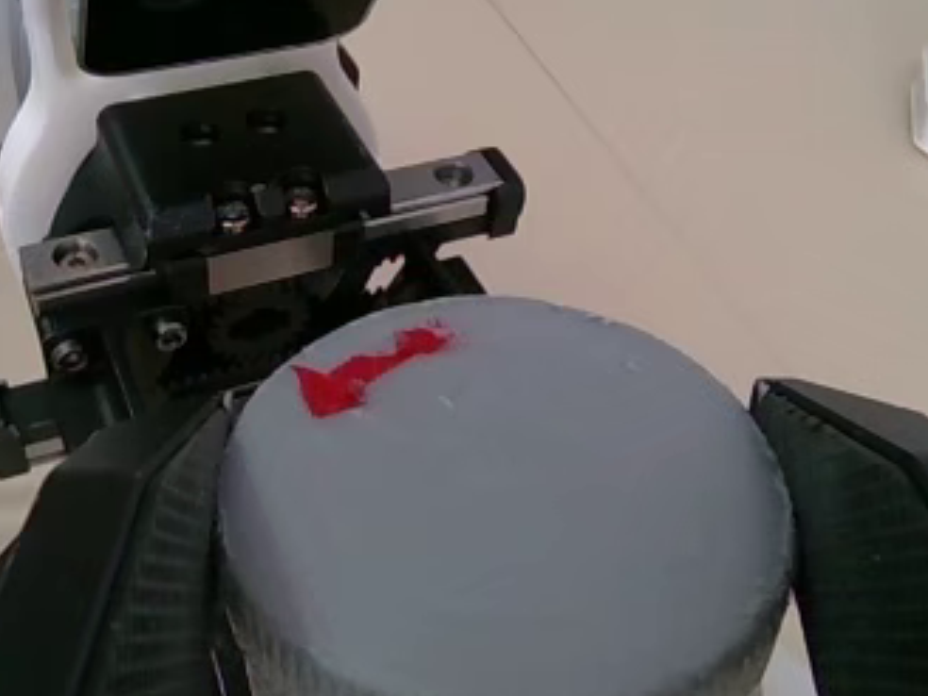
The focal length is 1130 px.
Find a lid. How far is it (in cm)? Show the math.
Pixel: (499, 502)
Edges: (224, 544), (787, 544)
Apparent size = 787 − 224 = 563 px
Real size ≈ 4.5 cm
Depth = focal length × real size / apparent size = 1130 × 4.5 / 563 = 9.0 cm
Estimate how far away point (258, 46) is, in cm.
15.7
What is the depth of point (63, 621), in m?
0.065
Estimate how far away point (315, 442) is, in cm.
9.7
